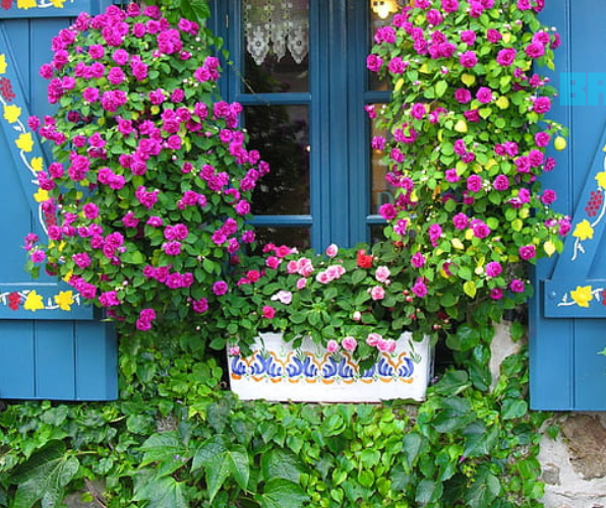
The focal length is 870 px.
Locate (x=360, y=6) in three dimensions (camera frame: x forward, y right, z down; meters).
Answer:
(3.19, 0.21, -0.92)

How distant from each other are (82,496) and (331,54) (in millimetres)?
1813

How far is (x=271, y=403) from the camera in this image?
309cm

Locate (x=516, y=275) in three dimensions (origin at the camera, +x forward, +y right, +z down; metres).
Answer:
(2.96, 0.73, 0.08)

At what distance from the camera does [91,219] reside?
9.28 feet

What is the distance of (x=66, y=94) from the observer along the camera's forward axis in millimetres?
2878

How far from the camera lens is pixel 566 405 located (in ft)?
9.49

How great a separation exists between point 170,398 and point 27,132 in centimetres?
105

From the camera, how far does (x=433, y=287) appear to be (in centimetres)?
277

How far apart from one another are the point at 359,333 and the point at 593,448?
0.91m

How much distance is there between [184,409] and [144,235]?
0.68 m

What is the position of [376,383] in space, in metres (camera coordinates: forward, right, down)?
(3.00, 0.25, 0.44)

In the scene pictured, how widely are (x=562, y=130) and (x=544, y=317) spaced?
0.63 meters

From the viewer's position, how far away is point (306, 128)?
130 inches

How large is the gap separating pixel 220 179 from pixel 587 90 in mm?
1252

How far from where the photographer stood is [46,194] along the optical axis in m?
2.95

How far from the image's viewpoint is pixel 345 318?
2.96 meters

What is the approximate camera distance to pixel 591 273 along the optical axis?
2.87m
